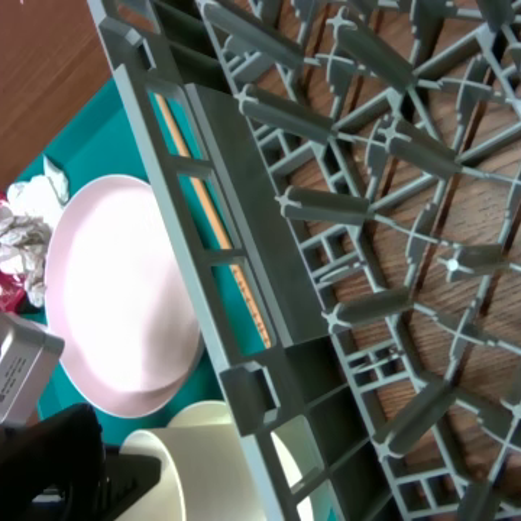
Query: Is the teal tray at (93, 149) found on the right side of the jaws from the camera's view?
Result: no
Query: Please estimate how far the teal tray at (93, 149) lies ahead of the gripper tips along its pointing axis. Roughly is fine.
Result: approx. 33 cm
